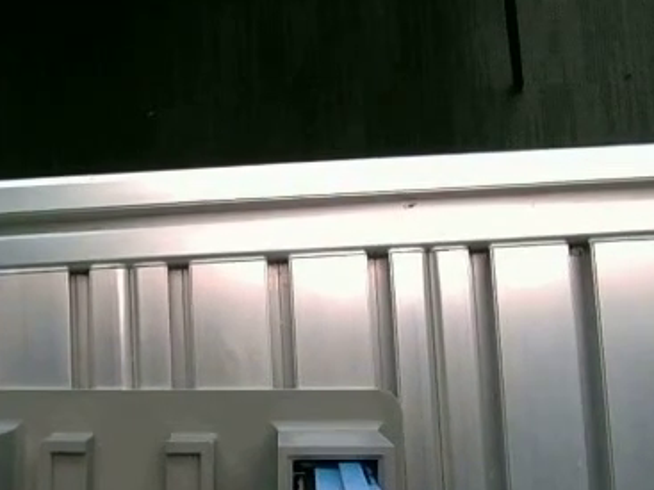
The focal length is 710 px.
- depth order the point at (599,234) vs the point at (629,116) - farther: The point at (629,116)
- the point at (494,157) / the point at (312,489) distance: 14.7 cm
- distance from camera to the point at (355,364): 27.4 cm
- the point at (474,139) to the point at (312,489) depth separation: 81.4 cm
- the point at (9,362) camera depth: 26.1 cm
